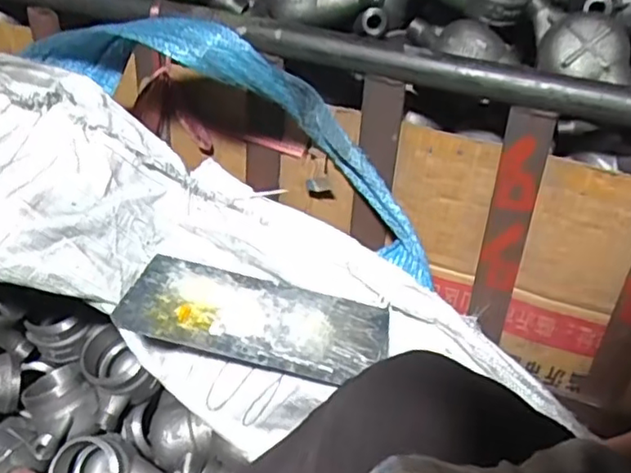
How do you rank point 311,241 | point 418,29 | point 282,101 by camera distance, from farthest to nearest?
point 418,29 > point 311,241 > point 282,101

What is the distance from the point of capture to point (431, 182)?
612 mm

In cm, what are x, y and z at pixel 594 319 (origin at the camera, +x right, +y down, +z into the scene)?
(28.2, 8.3, 62.7)

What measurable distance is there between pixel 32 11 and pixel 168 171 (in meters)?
0.261

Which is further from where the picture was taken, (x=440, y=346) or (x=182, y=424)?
(x=182, y=424)

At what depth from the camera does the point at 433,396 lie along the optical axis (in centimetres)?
44.8

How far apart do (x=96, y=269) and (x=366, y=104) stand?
11.58 inches

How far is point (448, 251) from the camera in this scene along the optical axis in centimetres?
64.7

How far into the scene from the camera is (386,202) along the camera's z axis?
600 millimetres

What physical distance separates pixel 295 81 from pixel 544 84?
0.704 feet

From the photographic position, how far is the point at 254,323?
21.74 inches

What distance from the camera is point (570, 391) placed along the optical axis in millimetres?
678

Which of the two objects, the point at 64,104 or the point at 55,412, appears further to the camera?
the point at 55,412

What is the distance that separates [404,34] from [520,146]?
208mm

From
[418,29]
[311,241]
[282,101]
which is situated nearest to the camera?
[282,101]

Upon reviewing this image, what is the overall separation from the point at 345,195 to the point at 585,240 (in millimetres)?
238

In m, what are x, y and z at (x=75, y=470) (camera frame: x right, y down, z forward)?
(-0.278, 0.271, 0.723)

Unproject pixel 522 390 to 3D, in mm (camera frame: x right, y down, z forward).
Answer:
(180, 134, 540)

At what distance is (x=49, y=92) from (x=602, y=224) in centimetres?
51.4

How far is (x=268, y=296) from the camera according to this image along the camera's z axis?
58.7 cm

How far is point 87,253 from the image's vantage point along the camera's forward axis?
22.38 inches

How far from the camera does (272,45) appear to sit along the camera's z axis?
0.587 metres

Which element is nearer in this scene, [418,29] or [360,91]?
[360,91]
